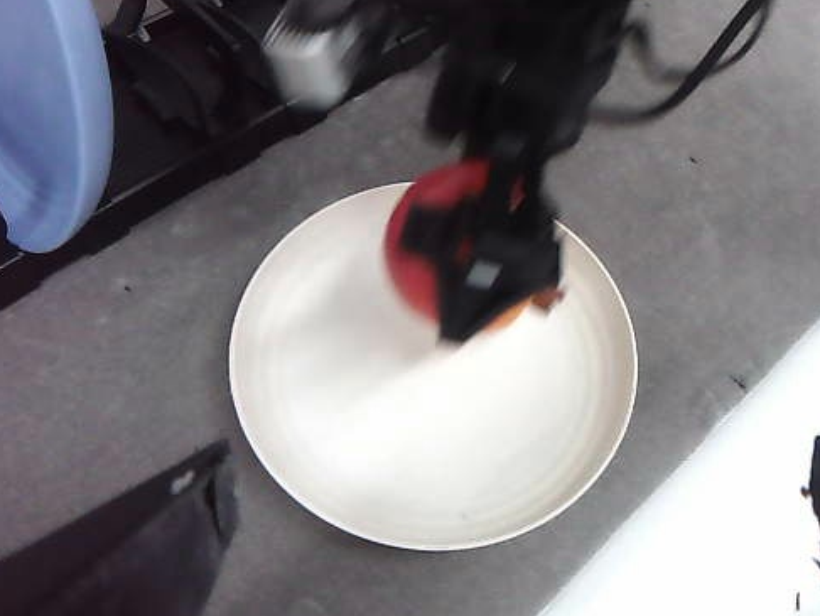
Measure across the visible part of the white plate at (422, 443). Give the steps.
Real size ≈ 19.8 cm
Opposite edges: (235, 324), (626, 425)
Size in pixels = √((626 − 235)² + (425 − 324)²) = 404 px
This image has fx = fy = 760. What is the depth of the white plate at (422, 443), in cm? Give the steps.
Distance = focal length × real size / size in pixels = 760 × 19.8 / 404 = 37.2 cm
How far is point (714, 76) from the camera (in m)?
0.56
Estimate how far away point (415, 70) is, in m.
0.51
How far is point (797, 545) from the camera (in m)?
0.39
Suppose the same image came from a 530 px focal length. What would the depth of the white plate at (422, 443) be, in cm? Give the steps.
Distance = focal length × real size / size in pixels = 530 × 19.8 / 404 = 26.0 cm
